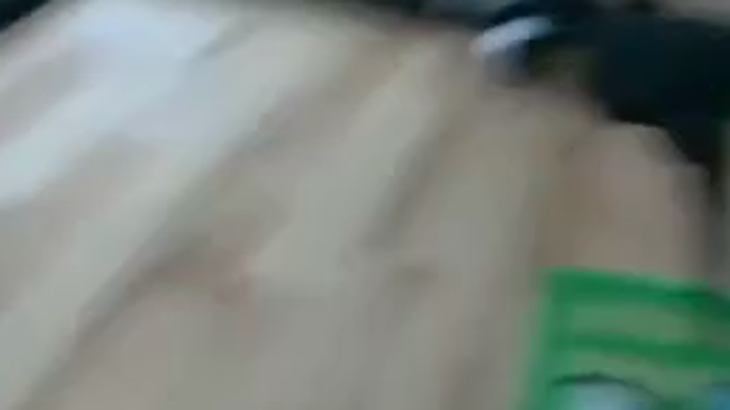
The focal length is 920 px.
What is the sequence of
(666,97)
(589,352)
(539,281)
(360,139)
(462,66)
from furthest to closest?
(462,66) → (360,139) → (539,281) → (589,352) → (666,97)

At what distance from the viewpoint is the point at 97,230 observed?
47.0 centimetres

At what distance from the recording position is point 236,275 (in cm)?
44.5

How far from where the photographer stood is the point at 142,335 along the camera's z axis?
40.6cm

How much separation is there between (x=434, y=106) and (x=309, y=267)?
187 millimetres

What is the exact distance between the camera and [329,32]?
685 millimetres

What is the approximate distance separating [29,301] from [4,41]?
286 mm

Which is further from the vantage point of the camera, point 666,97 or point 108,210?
point 108,210

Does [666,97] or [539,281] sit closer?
[666,97]

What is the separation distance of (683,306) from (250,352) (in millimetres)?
183

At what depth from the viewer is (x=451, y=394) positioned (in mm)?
386

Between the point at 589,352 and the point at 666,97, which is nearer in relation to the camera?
the point at 666,97

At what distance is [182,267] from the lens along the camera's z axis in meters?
0.449

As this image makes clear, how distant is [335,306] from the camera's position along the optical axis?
431 mm

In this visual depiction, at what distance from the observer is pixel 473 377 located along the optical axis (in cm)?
39.7

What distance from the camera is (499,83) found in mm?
632

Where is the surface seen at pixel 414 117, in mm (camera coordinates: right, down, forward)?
(31, -53, 588)

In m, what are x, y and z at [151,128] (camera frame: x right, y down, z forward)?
(-0.128, -0.044, 0.557)

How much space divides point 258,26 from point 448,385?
375mm

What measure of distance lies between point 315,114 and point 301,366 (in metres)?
0.224

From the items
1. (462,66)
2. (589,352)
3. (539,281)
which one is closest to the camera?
(589,352)

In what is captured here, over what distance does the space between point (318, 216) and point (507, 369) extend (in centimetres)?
14.2

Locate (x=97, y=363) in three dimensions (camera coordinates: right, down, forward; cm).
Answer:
(-11.6, 6.9, 39.0)
